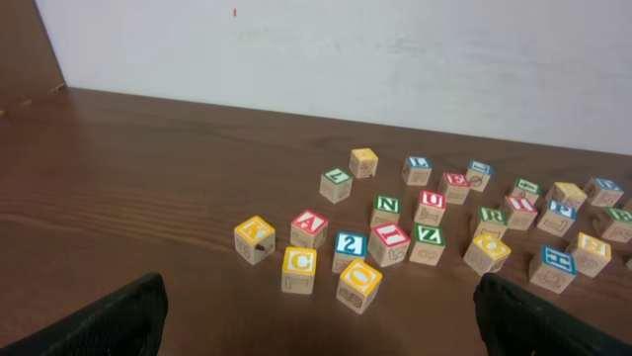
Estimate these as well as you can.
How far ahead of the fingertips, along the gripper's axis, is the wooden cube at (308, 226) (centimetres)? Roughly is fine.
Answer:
20 centimetres
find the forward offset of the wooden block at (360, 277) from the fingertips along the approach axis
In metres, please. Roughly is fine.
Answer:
0.15 metres
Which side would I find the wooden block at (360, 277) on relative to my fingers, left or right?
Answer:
right
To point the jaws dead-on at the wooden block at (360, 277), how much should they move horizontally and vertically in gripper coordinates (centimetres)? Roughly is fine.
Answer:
right: 4 centimetres, then down: 13 centimetres
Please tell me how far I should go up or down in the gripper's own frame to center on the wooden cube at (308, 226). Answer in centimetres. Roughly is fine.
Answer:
down: 12 centimetres
